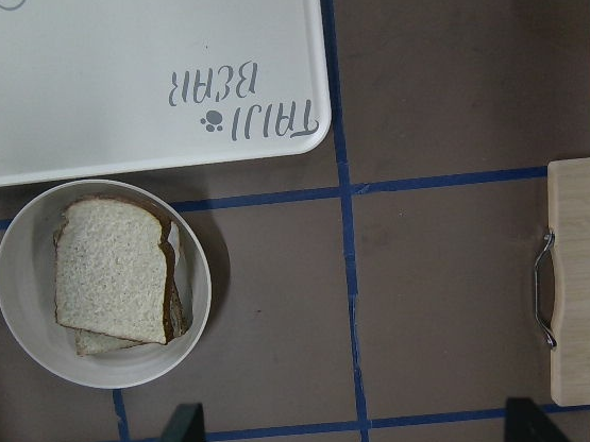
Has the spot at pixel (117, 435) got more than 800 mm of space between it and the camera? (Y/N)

N.

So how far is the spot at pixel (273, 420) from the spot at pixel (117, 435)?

Approximately 163 mm.

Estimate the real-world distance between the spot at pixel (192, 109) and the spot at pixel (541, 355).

Approximately 410 mm.

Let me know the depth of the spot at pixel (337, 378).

Approximately 487 mm.

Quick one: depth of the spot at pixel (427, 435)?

Approximately 491 mm.

